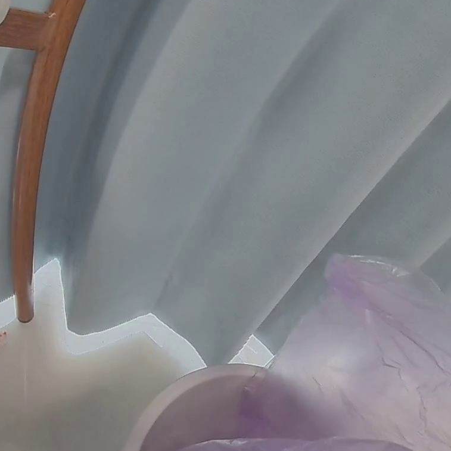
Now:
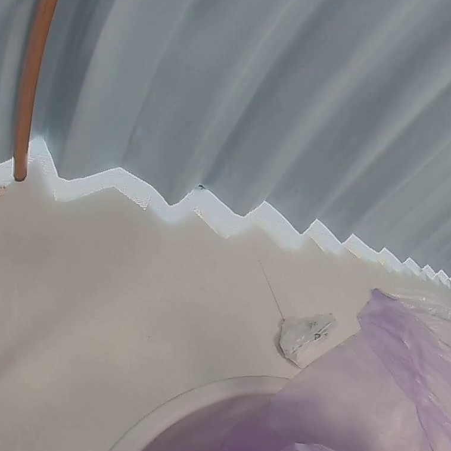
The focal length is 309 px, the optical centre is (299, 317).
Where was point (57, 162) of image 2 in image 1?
[68, 305]
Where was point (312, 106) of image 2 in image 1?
[396, 258]
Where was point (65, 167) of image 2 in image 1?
[77, 315]
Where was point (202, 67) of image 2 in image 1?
[265, 209]
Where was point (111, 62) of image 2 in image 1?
[138, 201]
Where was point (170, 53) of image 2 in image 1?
[220, 183]
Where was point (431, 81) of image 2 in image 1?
out of view
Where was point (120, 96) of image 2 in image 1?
[152, 239]
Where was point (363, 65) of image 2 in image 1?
out of view
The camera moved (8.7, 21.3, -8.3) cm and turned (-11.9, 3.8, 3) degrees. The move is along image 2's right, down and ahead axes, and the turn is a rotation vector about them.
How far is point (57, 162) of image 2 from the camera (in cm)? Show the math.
Match in image 1: (68, 305)
Lens distortion: too large to triangulate
Depth by eye ≈ 43.2 cm
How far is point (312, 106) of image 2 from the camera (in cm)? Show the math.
Match in image 1: (396, 258)
Lens distortion: too large to triangulate
Depth by eye ≈ 52.3 cm
